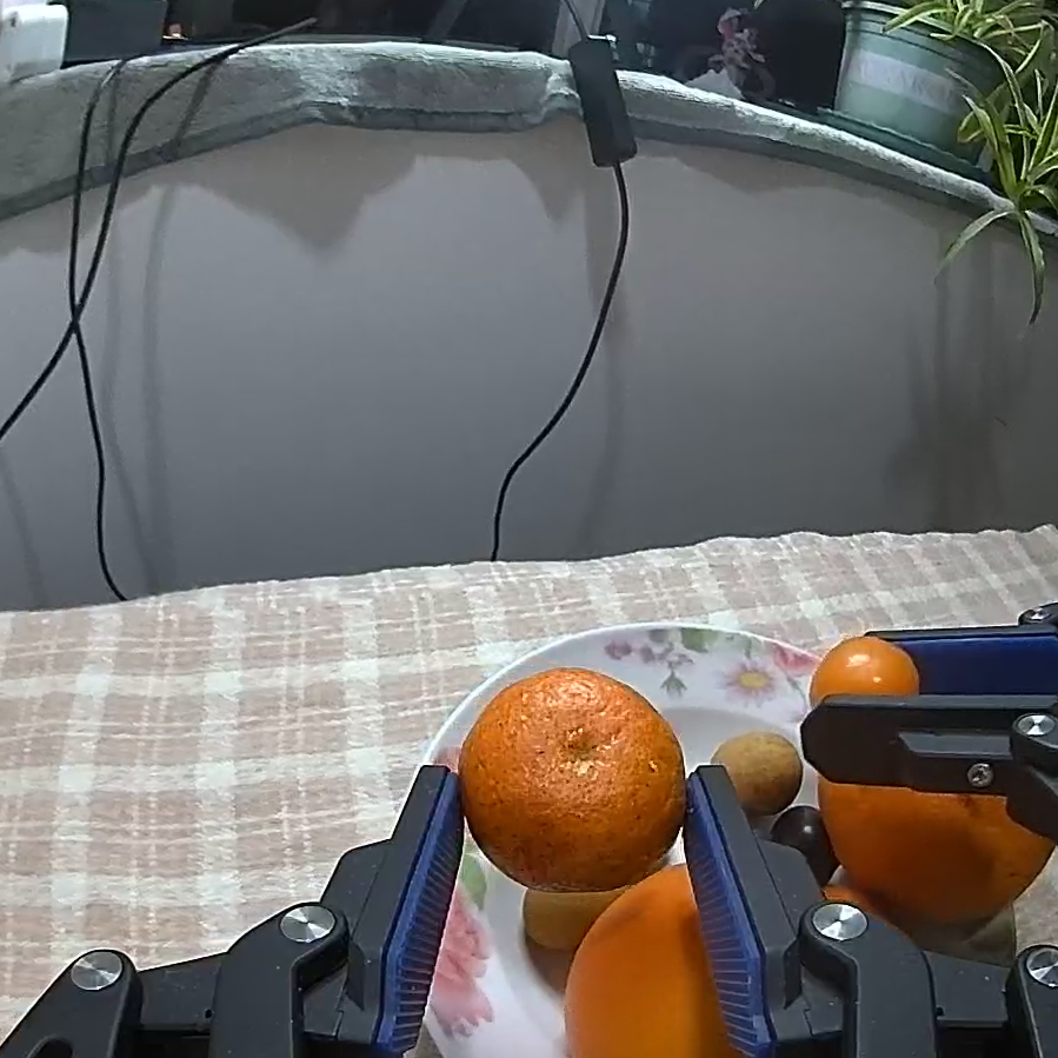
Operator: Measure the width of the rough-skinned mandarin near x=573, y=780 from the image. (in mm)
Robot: 36 millimetres
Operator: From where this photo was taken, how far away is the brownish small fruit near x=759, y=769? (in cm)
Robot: Its depth is about 20.7 centimetres.
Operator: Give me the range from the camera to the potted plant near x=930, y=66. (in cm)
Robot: 36.6 centimetres from the camera.
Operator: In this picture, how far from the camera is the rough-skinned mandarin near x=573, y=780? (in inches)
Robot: Roughly 4.2 inches from the viewpoint.
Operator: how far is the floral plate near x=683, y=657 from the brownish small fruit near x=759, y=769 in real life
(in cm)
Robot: ~4.7 centimetres
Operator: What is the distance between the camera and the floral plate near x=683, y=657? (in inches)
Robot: 9.3 inches from the camera.
